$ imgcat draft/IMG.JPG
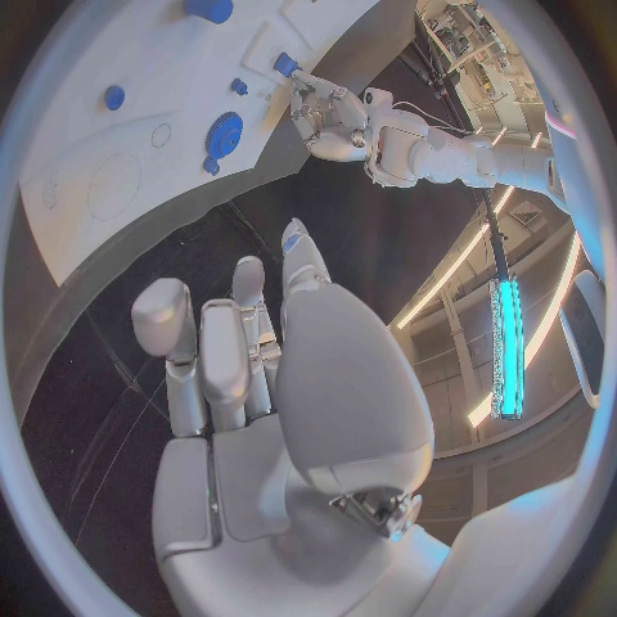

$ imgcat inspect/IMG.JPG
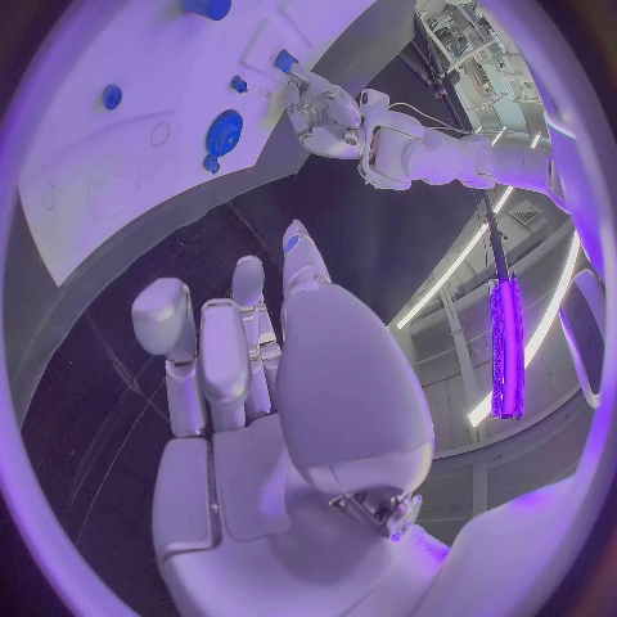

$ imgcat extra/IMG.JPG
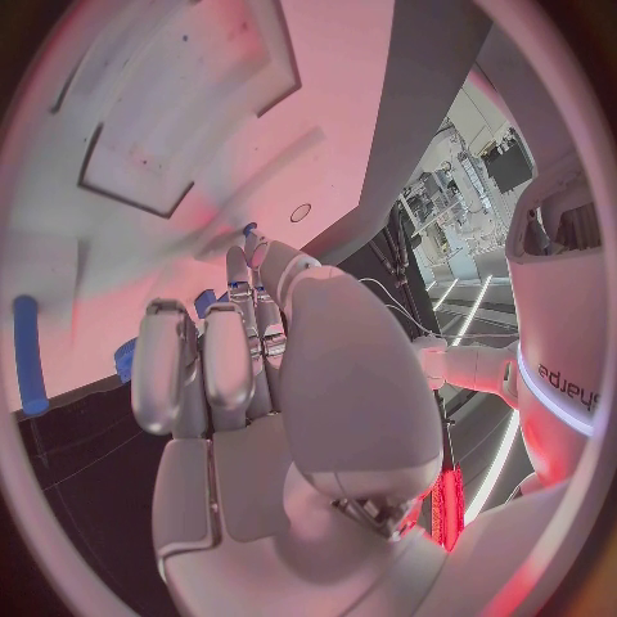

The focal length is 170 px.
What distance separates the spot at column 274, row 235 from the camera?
around 16.1 centimetres
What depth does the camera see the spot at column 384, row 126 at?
around 10.6 centimetres
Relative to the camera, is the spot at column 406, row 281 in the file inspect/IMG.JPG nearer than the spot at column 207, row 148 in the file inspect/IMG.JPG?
nope
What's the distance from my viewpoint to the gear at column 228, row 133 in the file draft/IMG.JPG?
around 17.5 centimetres
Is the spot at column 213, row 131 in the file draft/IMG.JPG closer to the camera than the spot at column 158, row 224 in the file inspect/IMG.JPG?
yep
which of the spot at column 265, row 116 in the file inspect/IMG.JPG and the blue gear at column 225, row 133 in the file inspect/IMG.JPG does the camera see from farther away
the spot at column 265, row 116 in the file inspect/IMG.JPG
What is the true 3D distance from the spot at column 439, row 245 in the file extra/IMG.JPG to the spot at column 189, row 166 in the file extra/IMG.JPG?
around 419.1 centimetres
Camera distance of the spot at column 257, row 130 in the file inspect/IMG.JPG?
around 24.8 centimetres
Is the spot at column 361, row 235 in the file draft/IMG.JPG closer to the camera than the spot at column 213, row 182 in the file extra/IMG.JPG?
nope
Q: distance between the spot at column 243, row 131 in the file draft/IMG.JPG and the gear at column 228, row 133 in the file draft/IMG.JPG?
around 6.2 centimetres
